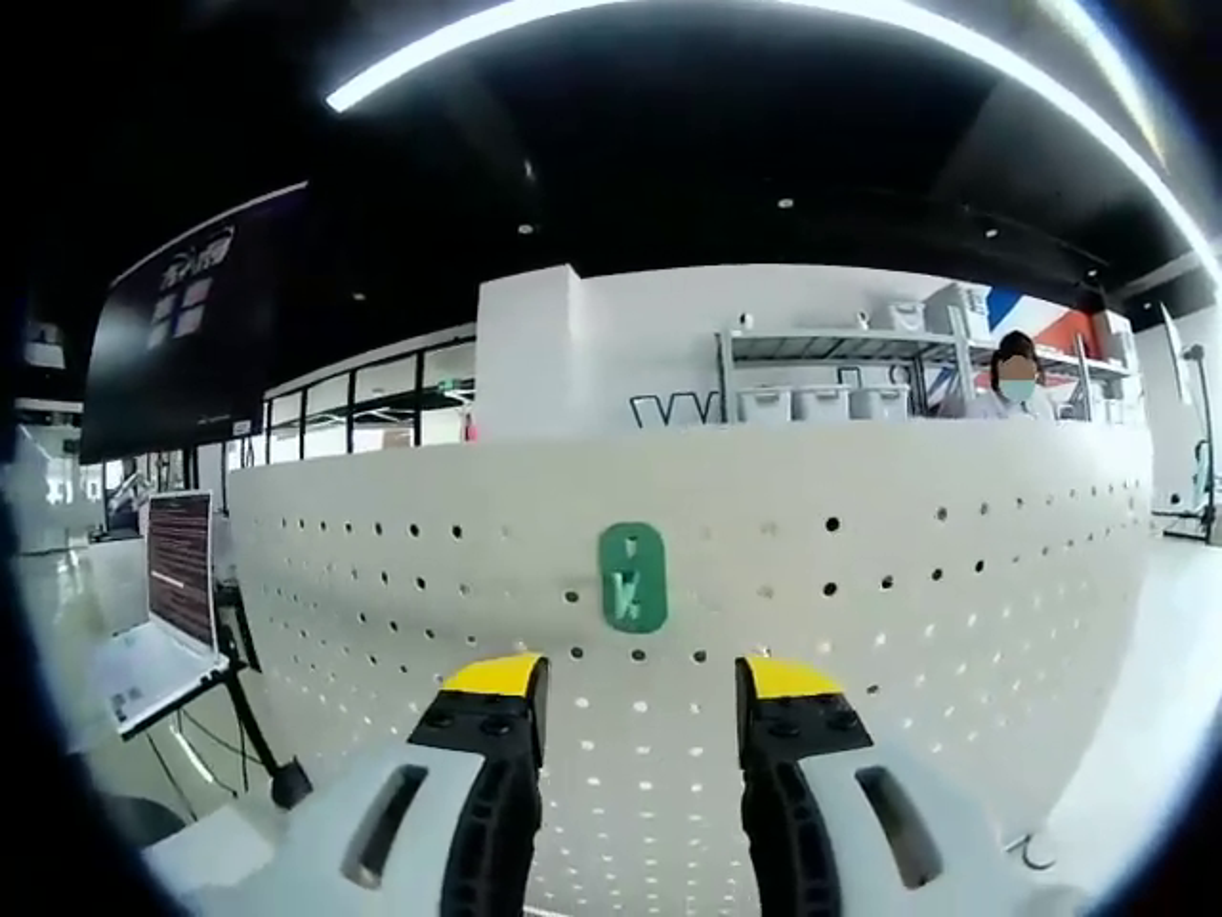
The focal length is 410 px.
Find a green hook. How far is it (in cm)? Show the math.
Position in the image: (632, 577)
Endpoints: (603, 579), (666, 576)
Span in pixels = √((666 - 603)² + (579 - 576)²) = 63 px
Real span ≈ 2.4 cm
Depth = focal length · real span / span in pixels = 410 · 2.4 / 63 = 15.6 cm
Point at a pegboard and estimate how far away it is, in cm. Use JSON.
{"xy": [917, 593], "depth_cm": 13.1}
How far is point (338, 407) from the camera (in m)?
3.695
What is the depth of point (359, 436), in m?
3.677
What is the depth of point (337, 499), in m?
0.176
